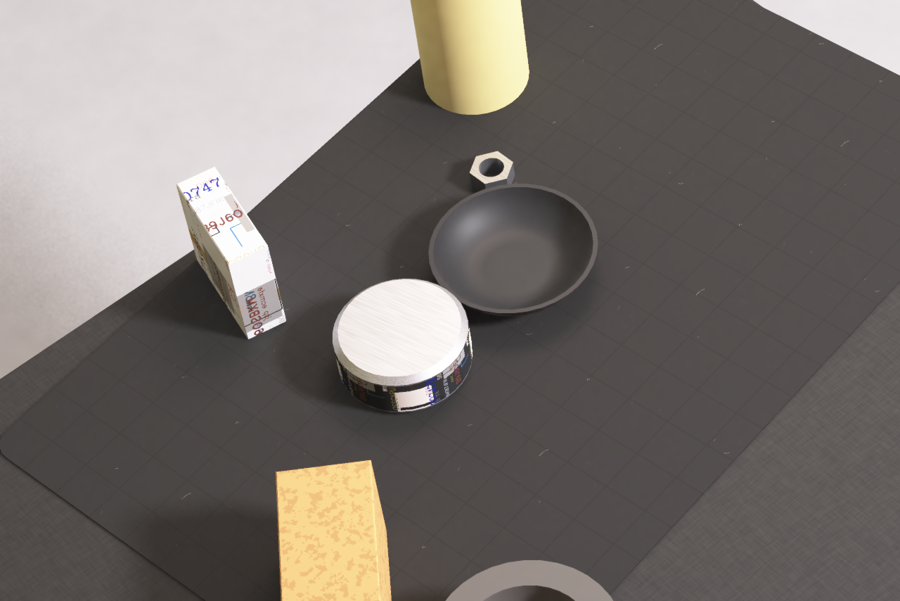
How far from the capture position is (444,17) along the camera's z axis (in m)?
1.755

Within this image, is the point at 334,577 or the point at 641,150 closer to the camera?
the point at 334,577

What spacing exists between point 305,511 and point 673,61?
47.2 cm

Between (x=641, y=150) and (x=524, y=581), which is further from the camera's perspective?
(x=641, y=150)

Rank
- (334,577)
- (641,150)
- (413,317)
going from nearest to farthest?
(334,577)
(413,317)
(641,150)

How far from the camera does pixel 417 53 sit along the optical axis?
2877 mm

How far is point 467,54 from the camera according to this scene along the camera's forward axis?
5.833 ft

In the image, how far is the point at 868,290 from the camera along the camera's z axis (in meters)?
1.690

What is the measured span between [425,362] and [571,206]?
0.159 metres

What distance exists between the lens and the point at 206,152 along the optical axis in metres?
2.818

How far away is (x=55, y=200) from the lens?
2798 millimetres

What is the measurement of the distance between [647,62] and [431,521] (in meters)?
0.397

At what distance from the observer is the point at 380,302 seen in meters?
1.681

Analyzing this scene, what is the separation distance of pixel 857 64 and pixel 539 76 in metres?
0.215

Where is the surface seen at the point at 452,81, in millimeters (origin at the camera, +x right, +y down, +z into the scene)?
(2, -147, 1801)

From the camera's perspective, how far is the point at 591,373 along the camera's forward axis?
1672 mm

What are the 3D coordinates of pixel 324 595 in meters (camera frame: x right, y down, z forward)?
(-0.070, 0.164, 1.501)
